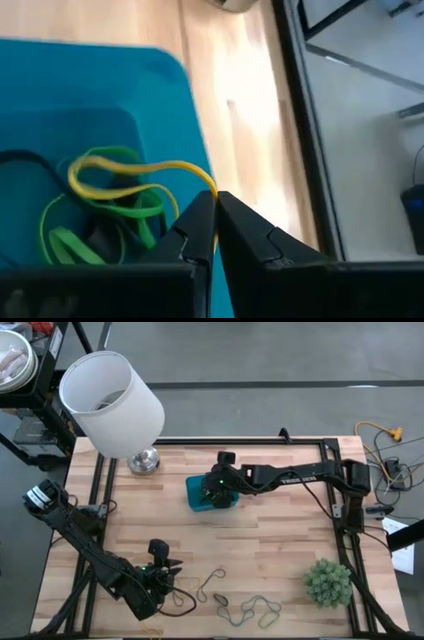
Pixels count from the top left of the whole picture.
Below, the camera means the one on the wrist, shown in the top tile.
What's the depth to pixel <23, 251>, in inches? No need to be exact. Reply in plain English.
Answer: The range from the camera to pixel <23, 251> is 6 in.
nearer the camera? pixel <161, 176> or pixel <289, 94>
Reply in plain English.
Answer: Of the two, pixel <161, 176> and pixel <289, 94>, the one nearest the camera is pixel <161, 176>.
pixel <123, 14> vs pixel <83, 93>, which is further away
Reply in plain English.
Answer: Checking pixel <123, 14> against pixel <83, 93>, the farther from the camera turns out to be pixel <123, 14>.
